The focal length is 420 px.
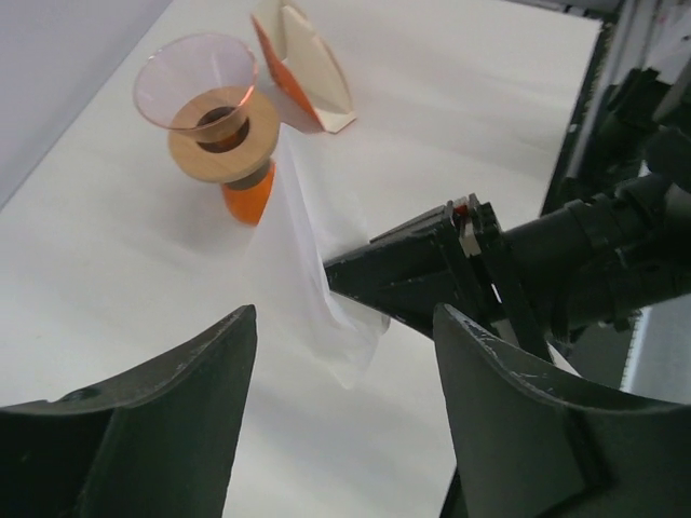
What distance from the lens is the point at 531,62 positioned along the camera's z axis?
0.625 metres

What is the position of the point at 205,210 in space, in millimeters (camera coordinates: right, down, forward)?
(-196, -70, 573)

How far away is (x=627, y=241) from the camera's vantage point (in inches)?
7.20

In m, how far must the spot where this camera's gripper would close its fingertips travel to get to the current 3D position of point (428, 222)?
0.086

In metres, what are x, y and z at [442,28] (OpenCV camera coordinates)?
(0.147, -0.370, 0.663)

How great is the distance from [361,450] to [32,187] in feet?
1.946

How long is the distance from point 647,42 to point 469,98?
282 mm

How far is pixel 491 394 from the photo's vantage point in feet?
0.298

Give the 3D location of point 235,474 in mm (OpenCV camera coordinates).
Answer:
(-122, 228, 449)

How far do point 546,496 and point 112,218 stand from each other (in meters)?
0.634

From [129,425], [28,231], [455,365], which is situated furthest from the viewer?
[28,231]

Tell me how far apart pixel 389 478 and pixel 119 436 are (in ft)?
1.419

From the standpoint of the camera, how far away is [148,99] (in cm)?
39.0

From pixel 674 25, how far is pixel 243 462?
0.844 m

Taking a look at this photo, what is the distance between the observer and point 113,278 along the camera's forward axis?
1.796 feet

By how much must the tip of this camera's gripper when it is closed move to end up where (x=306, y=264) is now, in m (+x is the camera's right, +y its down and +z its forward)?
(-0.022, -0.016, 0.086)

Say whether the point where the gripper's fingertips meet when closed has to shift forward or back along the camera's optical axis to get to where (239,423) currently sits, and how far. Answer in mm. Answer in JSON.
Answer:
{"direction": "back", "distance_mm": 24}

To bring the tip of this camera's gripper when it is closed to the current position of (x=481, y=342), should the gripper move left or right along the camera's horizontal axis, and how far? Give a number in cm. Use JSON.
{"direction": "right", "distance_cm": 3.5}

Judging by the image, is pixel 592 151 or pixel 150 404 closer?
pixel 150 404

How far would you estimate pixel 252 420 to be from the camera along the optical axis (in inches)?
18.45

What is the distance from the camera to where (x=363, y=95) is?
0.624 meters

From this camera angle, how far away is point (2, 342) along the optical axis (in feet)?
1.730

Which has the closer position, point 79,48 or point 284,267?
point 284,267

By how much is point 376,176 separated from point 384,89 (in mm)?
153

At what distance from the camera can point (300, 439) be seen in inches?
18.02

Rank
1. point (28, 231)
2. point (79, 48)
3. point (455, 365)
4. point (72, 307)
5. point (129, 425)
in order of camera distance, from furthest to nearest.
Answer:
point (79, 48)
point (28, 231)
point (72, 307)
point (455, 365)
point (129, 425)

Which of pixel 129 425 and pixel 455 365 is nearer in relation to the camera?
pixel 129 425
